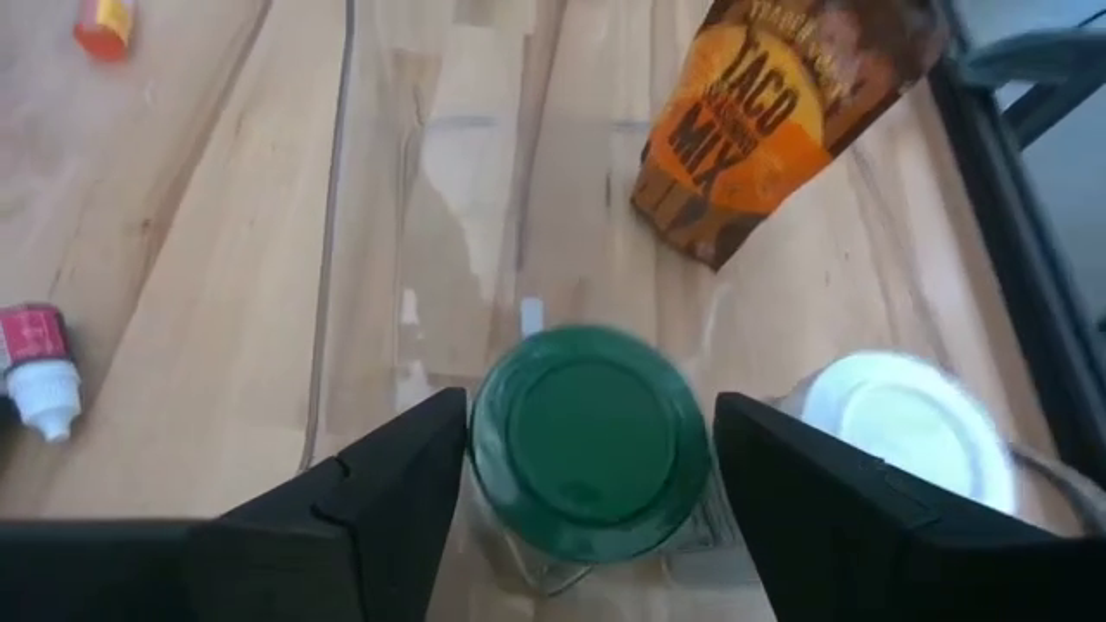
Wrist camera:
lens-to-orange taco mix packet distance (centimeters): 19
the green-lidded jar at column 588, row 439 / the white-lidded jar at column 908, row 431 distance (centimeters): 7
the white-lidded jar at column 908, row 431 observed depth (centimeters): 11
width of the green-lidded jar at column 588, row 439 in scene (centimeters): 4
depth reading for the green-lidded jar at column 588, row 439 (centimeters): 10
